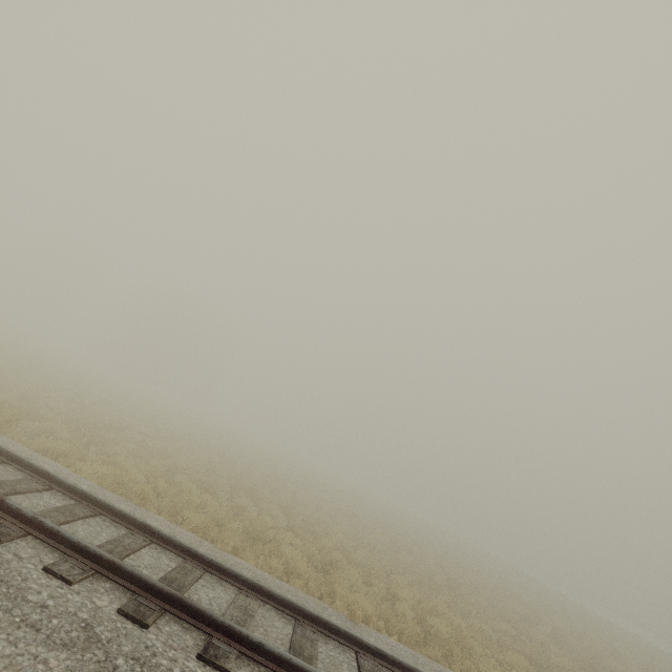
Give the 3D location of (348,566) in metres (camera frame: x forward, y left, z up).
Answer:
(10.55, -0.38, -7.24)

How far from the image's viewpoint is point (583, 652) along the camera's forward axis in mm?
13484

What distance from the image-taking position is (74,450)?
9.47 metres

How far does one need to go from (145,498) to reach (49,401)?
946 cm

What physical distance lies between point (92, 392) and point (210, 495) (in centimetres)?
1672

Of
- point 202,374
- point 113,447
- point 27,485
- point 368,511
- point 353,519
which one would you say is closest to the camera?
point 27,485

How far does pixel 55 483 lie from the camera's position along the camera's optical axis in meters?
6.21

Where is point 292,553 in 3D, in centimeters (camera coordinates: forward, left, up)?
(912, 118, -592)

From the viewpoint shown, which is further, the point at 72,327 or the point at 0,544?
the point at 72,327

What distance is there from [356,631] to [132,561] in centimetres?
449

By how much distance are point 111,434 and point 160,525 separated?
25.4 feet

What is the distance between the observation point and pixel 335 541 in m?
12.9

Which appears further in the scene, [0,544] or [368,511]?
[368,511]

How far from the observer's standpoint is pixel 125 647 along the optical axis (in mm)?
3615

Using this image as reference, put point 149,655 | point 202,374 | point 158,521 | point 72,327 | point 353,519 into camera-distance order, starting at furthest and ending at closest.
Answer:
point 72,327, point 202,374, point 353,519, point 158,521, point 149,655

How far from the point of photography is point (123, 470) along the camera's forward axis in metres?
8.87

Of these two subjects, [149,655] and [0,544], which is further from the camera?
[0,544]
